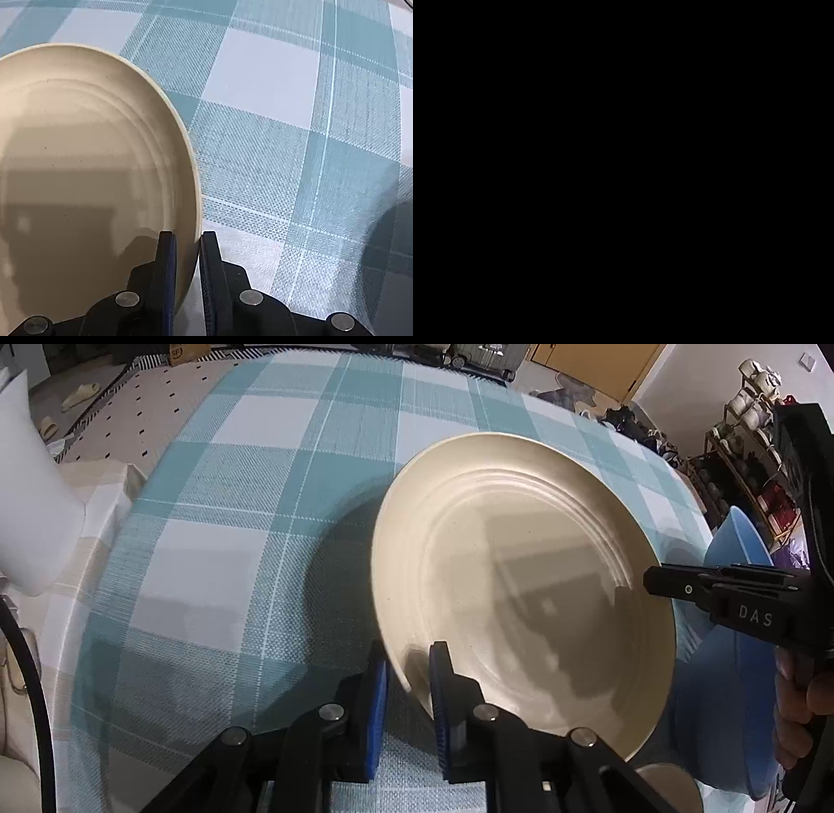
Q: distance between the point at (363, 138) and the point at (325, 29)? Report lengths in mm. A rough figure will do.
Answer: 110
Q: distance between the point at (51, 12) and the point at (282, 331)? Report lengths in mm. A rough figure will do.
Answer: 333
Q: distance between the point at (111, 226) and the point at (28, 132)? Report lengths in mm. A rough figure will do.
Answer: 84
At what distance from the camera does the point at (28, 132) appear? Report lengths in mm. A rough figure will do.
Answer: 166
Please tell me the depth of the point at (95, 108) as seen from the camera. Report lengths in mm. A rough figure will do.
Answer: 167
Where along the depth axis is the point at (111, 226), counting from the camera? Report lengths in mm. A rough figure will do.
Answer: 154
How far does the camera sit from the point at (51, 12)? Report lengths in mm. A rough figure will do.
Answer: 251
